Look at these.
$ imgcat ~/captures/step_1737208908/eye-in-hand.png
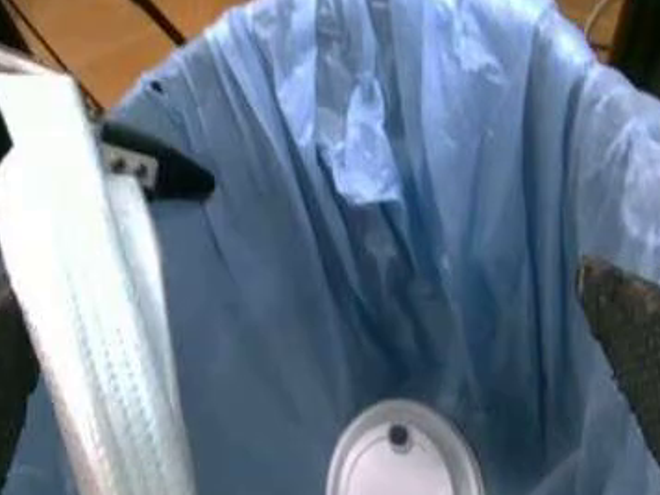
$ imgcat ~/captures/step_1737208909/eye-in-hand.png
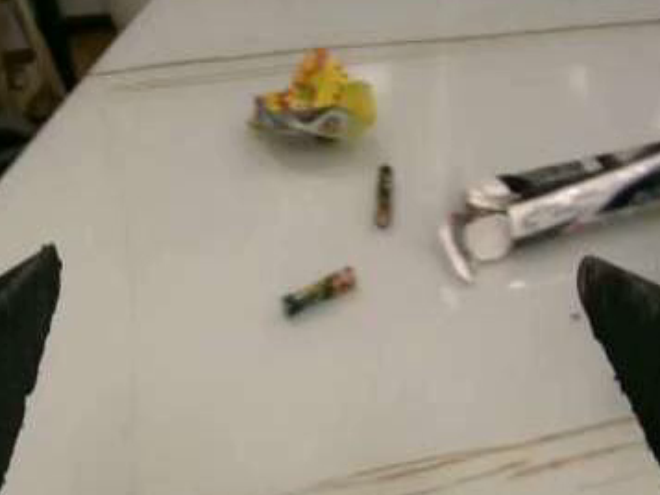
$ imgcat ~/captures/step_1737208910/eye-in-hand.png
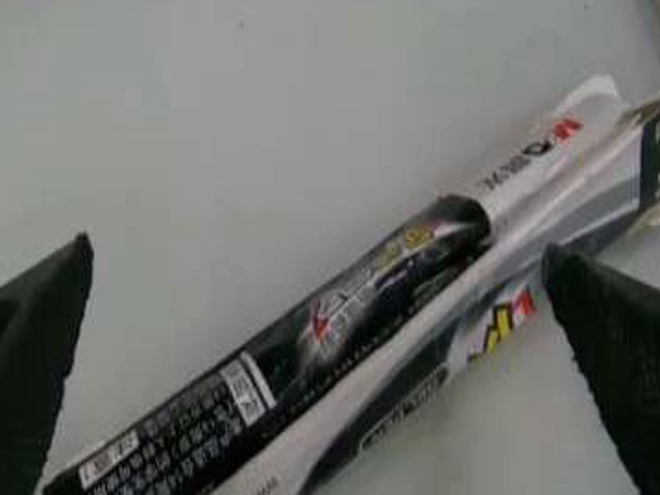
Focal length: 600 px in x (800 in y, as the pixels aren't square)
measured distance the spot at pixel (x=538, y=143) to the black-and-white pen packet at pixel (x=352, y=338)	6.5 centimetres
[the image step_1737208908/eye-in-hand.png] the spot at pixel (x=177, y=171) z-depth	25.4 centimetres
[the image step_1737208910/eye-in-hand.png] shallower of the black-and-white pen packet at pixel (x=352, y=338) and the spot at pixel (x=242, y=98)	The black-and-white pen packet at pixel (x=352, y=338)
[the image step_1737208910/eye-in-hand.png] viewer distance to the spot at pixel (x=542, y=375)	15.3 centimetres
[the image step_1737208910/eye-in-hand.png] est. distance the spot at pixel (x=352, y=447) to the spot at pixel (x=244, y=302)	4.8 centimetres
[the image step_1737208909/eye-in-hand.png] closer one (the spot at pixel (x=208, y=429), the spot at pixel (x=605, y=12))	The spot at pixel (x=208, y=429)
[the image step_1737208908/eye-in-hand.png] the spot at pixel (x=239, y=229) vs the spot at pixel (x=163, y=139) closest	The spot at pixel (x=163, y=139)
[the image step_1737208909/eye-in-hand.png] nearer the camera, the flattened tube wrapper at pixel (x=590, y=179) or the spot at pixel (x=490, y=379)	The spot at pixel (x=490, y=379)
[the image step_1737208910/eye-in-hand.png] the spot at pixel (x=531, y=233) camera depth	14.6 centimetres
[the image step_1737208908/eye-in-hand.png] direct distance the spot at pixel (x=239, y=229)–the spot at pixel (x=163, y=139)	5.6 centimetres
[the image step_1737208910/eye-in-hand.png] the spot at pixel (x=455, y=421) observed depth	15.0 centimetres
